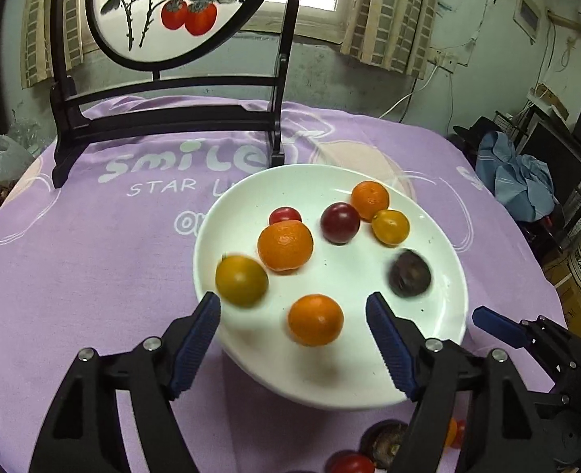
Between the spot at pixel (449, 120) and the spot at pixel (391, 393), the one lying at greater depth is the spot at pixel (449, 120).
Relative to the camera, the spot at pixel (386, 273) sits at a depth of 231 millimetres.
Measured from the camera, the spot at pixel (148, 316) is 169 millimetres away.
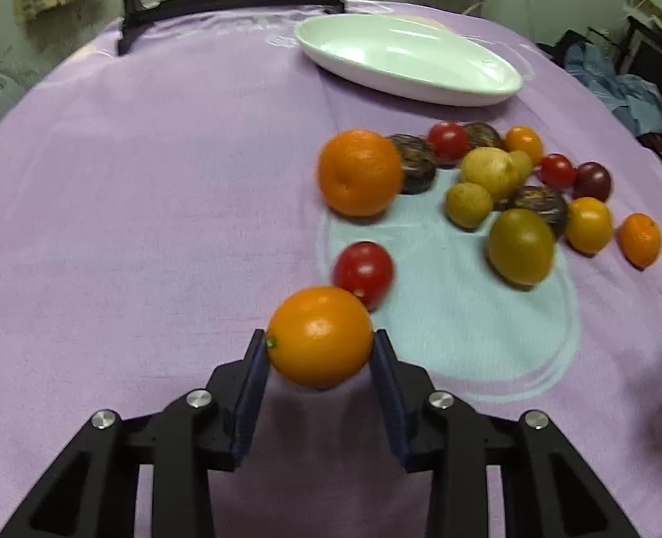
Between the spot at pixel (372, 32) and the spot at pixel (388, 276), the one lying at greater depth is the spot at pixel (372, 32).
Relative to the camera, the spot at pixel (588, 277) sits at a depth of 167 millimetres.
Measured from the camera, the spot at pixel (347, 422) is 116 millimetres away.
